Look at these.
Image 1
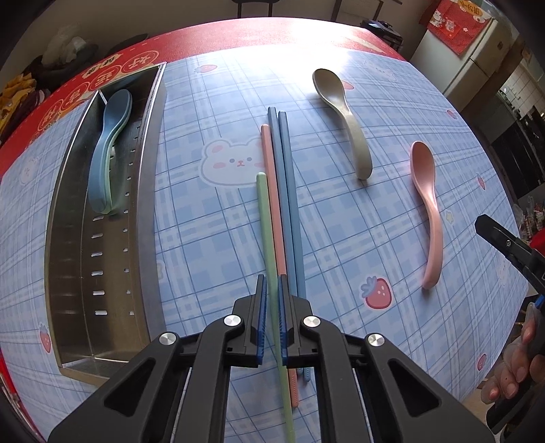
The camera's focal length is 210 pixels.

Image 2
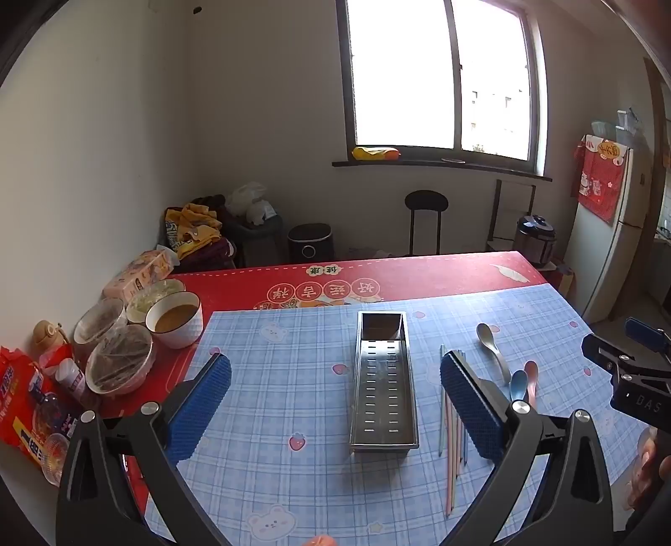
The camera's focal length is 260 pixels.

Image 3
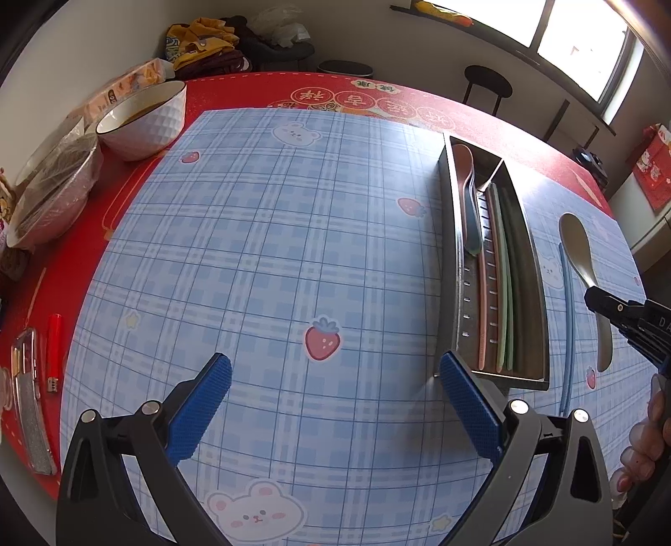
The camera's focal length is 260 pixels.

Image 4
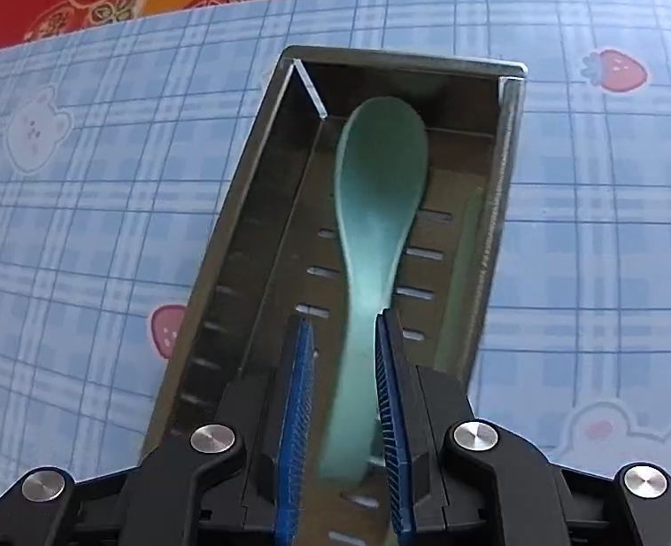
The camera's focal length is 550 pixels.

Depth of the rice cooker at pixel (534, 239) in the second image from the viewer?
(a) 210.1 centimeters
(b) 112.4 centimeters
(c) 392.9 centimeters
b
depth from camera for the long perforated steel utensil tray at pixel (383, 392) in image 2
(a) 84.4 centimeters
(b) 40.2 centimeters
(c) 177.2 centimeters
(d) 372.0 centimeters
b
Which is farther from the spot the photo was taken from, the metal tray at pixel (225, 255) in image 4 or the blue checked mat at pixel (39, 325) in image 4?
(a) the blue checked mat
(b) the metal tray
a
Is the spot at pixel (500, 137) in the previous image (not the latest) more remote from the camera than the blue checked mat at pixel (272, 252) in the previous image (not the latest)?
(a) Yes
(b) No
a
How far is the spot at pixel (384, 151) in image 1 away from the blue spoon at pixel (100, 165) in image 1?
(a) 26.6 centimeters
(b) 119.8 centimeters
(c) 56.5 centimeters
a
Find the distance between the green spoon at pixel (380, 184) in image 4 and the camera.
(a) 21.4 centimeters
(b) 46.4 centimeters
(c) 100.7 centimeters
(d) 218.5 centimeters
a
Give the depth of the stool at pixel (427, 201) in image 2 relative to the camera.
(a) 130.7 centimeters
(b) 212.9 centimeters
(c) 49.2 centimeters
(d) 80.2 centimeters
a
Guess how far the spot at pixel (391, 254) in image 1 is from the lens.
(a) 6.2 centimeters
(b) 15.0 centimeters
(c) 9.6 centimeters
b
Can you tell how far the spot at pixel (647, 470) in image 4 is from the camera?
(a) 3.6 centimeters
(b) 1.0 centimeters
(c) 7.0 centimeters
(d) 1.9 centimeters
c
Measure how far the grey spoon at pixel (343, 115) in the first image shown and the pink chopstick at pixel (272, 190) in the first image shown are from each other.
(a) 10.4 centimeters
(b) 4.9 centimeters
a
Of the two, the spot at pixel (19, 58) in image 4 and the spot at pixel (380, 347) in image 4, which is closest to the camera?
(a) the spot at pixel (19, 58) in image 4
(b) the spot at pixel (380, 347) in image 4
b
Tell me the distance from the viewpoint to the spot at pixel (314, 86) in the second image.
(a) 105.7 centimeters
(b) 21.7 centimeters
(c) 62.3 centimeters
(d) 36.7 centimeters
a
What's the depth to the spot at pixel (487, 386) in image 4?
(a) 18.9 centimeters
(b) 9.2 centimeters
a
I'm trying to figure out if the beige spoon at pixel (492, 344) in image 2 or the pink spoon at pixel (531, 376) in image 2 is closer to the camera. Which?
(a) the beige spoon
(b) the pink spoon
b
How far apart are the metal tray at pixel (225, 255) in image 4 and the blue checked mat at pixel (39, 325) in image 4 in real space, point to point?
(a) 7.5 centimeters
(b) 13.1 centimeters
b
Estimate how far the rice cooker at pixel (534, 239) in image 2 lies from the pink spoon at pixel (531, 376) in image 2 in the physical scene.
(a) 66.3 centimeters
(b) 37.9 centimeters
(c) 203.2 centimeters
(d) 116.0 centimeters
d
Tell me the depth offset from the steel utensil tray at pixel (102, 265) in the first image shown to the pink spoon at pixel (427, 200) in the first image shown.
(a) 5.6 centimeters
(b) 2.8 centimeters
b
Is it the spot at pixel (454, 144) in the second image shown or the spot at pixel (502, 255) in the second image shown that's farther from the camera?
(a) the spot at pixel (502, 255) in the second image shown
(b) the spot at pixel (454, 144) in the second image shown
b
